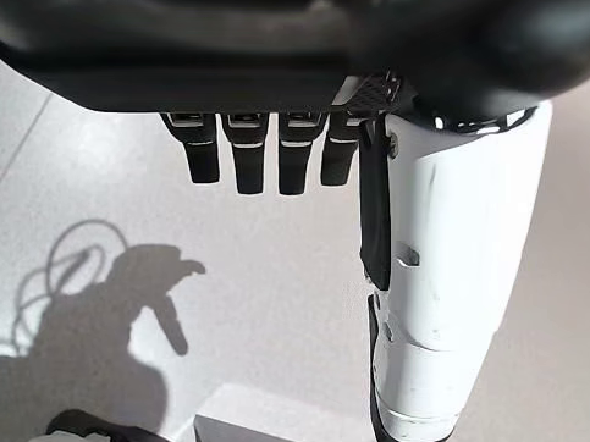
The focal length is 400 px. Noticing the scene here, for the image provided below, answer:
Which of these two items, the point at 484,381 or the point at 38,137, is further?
the point at 484,381

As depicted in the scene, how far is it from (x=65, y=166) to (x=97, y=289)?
190 millimetres

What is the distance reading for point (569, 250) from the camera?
3.239ft

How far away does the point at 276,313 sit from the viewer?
0.640m

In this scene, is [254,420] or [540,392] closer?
[254,420]

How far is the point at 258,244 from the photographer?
658 mm

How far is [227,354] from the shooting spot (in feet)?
1.943

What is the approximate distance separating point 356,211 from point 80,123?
19.40 inches

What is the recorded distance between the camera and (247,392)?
1.937 ft

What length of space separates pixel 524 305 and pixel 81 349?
2.829 ft

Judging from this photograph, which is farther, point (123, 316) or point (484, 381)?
point (484, 381)

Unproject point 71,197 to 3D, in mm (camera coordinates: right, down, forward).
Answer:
(-326, -35, 561)

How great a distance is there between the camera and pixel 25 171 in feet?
1.792

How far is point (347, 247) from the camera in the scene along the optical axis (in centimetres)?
72.7

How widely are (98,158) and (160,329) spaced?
10.85 inches

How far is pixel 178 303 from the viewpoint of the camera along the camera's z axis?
1.909 ft

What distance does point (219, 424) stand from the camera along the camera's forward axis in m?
0.564

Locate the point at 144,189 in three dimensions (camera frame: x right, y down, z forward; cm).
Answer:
(-23.5, -4.9, 60.6)

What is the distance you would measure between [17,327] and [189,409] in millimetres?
253

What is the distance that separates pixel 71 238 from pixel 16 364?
0.566 feet

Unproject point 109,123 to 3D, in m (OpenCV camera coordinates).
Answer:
(-0.294, -0.154, 0.611)
